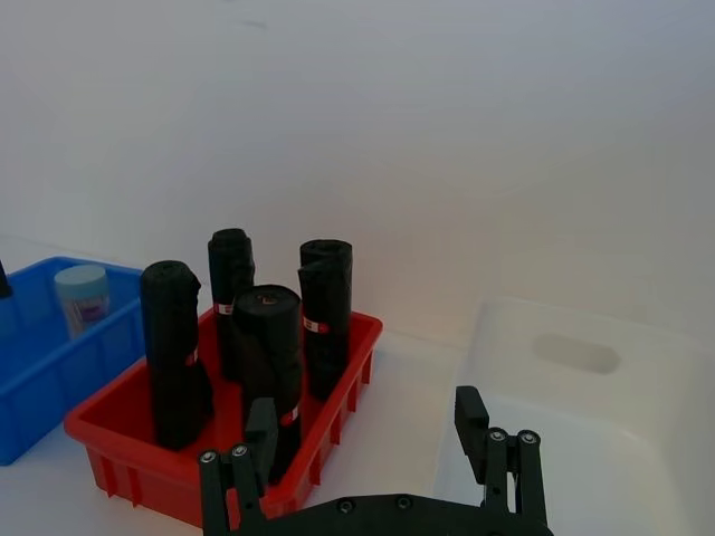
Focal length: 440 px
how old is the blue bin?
Can't tell the blue bin's age from a photo.

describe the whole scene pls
A red plastic bin holding upright black rolls sits on a white surface, with a blue bin on the left that has a small light-lidded container in it. A white bin with an oval handle cutout is on the right. Two dark gripper fingers reach in from the bottom, and the background is a plain pale wall.

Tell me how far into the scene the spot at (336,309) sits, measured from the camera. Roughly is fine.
About 0.40 m

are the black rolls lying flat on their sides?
No, the black rolls are standing upright.

